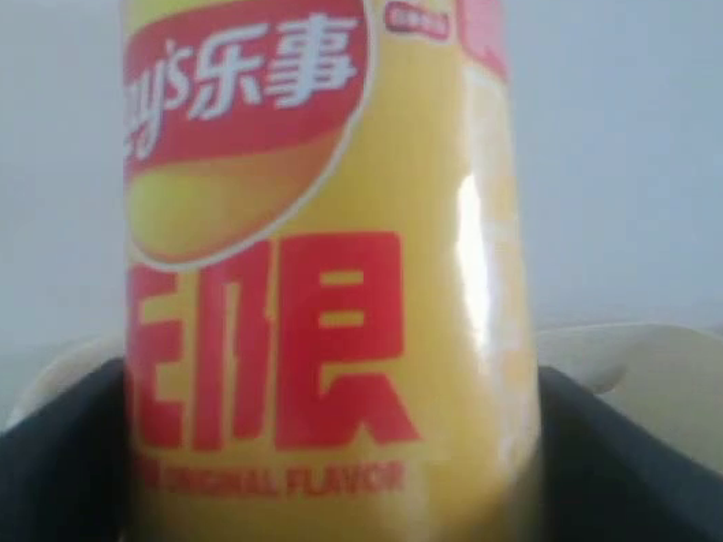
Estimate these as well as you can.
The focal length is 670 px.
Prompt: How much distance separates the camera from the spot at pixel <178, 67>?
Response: 8.2 cm.

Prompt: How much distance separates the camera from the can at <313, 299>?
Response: 7.5 cm.

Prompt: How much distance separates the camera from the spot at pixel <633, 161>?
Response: 28.7 cm.

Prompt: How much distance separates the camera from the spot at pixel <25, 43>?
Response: 20.0 cm.

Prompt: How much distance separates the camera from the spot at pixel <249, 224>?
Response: 7.8 cm.

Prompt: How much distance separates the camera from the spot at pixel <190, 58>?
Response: 8.1 cm.

